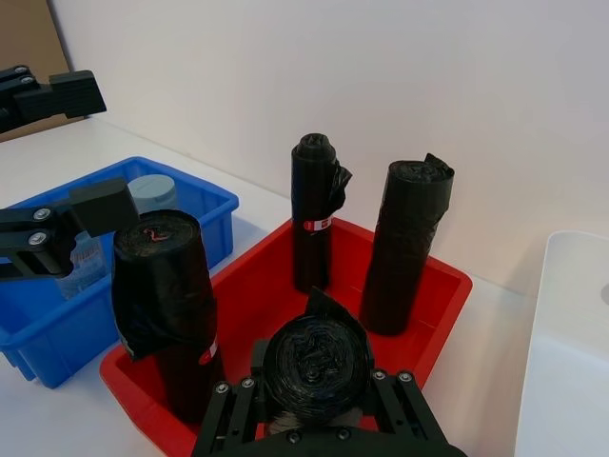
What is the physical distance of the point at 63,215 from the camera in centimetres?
12.6

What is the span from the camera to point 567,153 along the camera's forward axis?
12.45 inches

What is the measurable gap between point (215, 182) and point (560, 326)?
1.535ft

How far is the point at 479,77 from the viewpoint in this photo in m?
0.328

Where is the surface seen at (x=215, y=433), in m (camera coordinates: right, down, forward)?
(-0.028, 0.065, 0.119)

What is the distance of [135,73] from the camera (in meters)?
0.614

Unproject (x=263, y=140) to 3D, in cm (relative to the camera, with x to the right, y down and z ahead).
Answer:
(-5.4, -12.1, 51.4)

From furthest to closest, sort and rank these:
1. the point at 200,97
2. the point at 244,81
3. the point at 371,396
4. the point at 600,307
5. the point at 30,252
1. the point at 200,97
2. the point at 244,81
3. the point at 600,307
4. the point at 371,396
5. the point at 30,252

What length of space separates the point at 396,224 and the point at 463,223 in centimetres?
15.9

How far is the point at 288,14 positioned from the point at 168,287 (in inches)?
13.44

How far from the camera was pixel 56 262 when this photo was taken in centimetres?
12.0

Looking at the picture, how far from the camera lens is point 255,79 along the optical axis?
474 mm

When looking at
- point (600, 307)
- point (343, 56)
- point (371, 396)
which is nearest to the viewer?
point (371, 396)

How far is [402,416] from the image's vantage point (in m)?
0.122

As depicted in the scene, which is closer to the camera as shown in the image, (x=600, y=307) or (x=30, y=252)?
(x=30, y=252)

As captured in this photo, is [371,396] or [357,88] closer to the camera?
[371,396]

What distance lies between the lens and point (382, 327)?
34.1 cm

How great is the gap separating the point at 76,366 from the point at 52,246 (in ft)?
0.795

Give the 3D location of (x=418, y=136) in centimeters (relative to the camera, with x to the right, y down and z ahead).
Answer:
(11.9, -9.5, 38.5)

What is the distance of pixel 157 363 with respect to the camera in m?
0.242

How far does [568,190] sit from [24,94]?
0.395 m

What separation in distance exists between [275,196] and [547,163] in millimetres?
335

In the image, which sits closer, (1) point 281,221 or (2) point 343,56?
(2) point 343,56
